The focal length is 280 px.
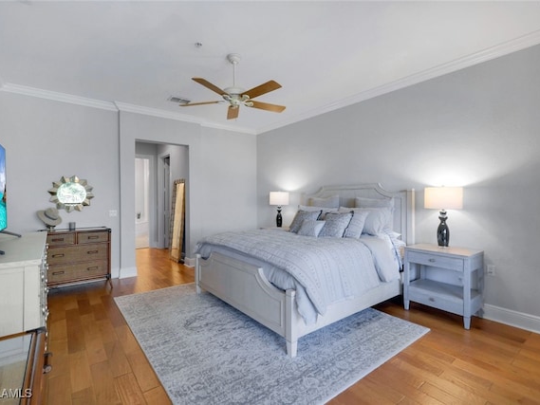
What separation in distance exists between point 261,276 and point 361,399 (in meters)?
1.17

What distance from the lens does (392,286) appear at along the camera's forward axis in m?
3.19

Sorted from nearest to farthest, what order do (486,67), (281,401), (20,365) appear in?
(20,365) → (281,401) → (486,67)

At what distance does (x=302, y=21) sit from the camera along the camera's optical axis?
2.35m

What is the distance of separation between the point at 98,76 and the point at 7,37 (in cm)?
89

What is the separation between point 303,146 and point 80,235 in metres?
3.81

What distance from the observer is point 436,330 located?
2685 mm

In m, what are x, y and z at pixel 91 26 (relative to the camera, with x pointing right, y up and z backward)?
(-1.56, 1.55, -2.41)

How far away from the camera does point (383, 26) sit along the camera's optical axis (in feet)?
7.94

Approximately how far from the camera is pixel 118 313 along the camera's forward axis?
313 cm

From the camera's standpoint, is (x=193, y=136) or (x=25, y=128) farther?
(x=193, y=136)

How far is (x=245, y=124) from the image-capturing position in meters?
5.75

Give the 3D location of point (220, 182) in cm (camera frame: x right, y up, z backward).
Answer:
(-103, 41, -572)

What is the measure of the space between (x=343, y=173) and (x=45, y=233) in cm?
390

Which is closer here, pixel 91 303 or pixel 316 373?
pixel 316 373

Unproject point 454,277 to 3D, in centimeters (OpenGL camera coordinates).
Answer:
(210, -86, -314)

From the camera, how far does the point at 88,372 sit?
2075mm

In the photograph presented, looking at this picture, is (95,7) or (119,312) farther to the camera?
(119,312)

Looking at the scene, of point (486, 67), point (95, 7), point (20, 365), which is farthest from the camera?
point (486, 67)

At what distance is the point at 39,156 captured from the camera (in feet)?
12.9

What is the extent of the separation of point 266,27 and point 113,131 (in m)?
3.27

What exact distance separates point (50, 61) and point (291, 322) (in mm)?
3721

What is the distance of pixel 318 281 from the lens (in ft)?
7.60
